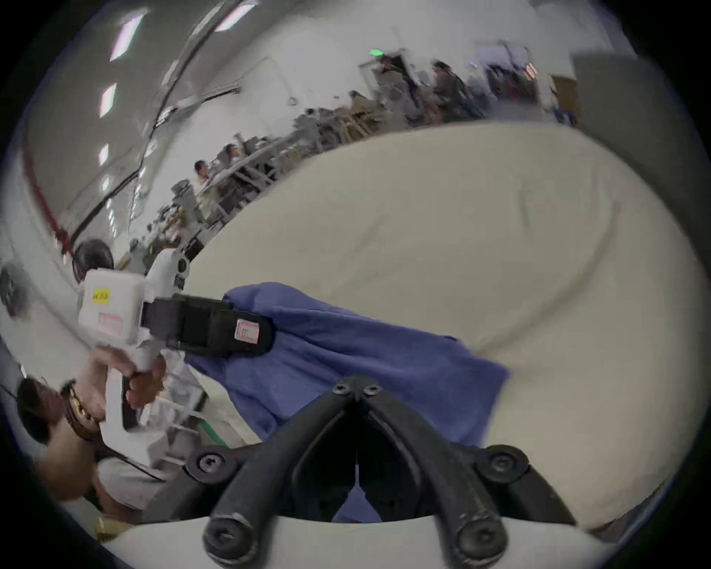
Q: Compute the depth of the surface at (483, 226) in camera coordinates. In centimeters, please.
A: 32.4 centimeters
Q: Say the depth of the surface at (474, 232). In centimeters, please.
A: 32.3 centimeters
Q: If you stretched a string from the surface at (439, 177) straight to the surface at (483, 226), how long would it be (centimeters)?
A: 26.0 centimeters
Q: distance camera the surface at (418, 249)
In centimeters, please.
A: 34.6 centimeters
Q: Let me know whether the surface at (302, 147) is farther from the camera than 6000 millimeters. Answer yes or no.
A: no
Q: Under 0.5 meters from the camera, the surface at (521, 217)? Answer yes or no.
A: yes
